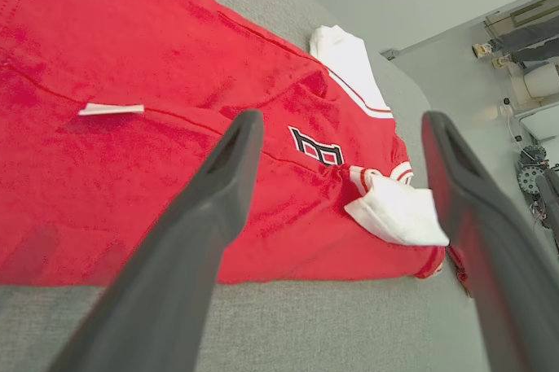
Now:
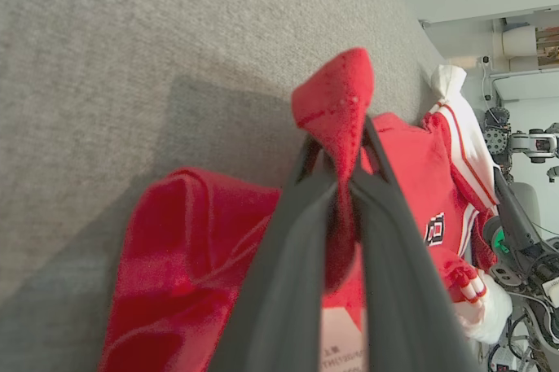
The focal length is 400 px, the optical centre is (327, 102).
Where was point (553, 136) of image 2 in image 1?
out of view
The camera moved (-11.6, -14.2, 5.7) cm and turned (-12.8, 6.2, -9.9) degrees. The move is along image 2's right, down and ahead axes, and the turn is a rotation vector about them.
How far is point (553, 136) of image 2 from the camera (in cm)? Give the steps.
In image 1: out of view, so can't triangulate
Depth by eye ≈ 242.1 cm
